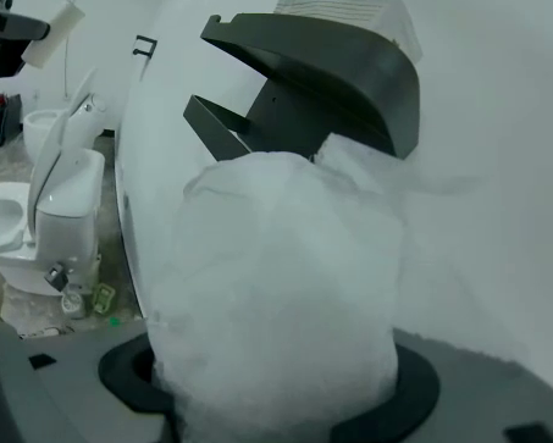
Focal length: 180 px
Prompt: Is the distance from the camera to the spot at (427, 167) smaller than the distance from the camera to the spot at (134, 237)?
a: No b: Yes
Response: b

Prompt: How much further from the camera does the spot at (117, 197) appear to be than the spot at (249, 127)?
a: 161.9 cm b: 79.7 cm c: 328.7 cm d: 667.4 cm
Response: b

Prompt: How far is the spot at (177, 121) away from the spot at (427, 167)?
a: 43.5 cm b: 72.5 cm
Response: a

Prompt: Determine whether the spot at (130, 104) is located at a distance greater than 200 cm from the camera.
a: Yes b: No
Response: b

